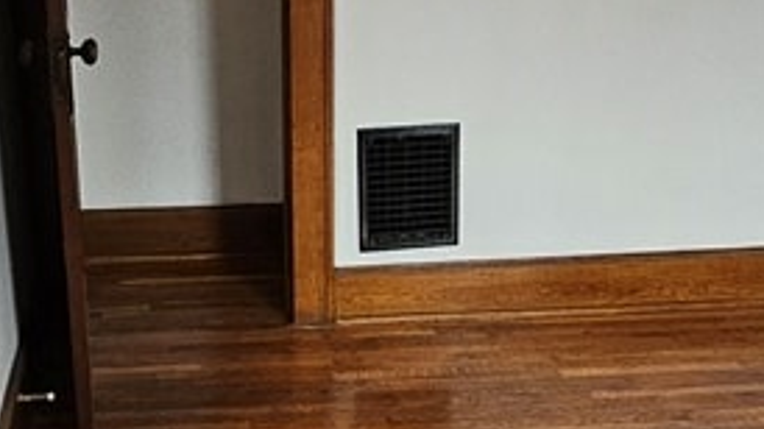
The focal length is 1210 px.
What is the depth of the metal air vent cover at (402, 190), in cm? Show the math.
Endpoints: (408, 126), (408, 254)
Actual size ≈ 34.0 cm
Size in the image = 254 − 126 = 128 px
Distance from the camera = focal length × actual size ÷ size in the image = 1210 × 34.0 ÷ 128 = 321.4 cm
